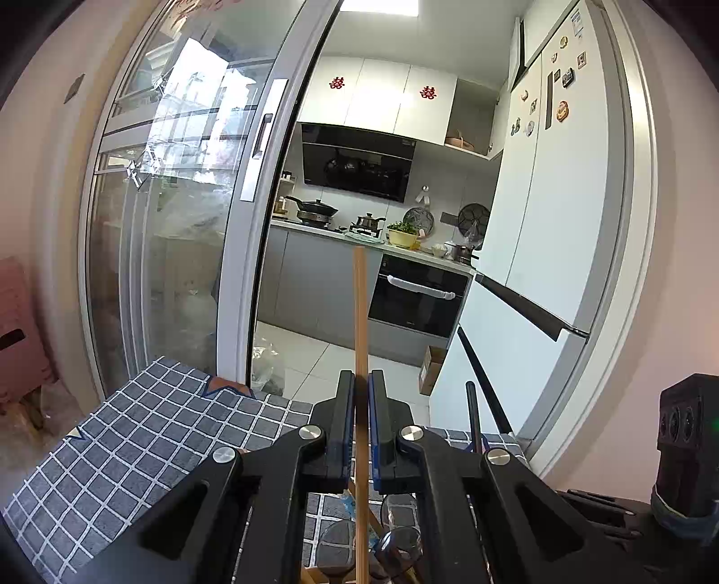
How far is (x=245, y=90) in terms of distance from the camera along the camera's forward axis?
0.343 meters

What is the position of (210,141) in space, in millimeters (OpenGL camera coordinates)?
(-275, 300, -379)

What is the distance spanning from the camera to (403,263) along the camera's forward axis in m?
1.796

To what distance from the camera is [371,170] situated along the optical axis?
2.039 metres

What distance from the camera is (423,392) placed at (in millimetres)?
1614

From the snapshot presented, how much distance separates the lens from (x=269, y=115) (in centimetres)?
34.9

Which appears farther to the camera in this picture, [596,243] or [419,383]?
[419,383]

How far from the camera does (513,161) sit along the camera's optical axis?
3.089 feet

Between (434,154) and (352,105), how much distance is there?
73.5 cm

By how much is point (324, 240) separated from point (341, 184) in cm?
65.5

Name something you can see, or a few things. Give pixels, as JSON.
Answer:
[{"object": "single wooden chopstick", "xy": [359, 324]}]

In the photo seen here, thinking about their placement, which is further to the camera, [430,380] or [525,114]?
[430,380]

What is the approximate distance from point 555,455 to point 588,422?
0.297 feet

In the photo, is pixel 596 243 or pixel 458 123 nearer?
pixel 596 243

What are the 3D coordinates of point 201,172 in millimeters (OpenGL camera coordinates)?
(-295, 246, -401)

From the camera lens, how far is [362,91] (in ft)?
5.269

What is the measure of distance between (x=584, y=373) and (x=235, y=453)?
0.529m

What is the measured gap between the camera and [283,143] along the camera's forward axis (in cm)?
36.7
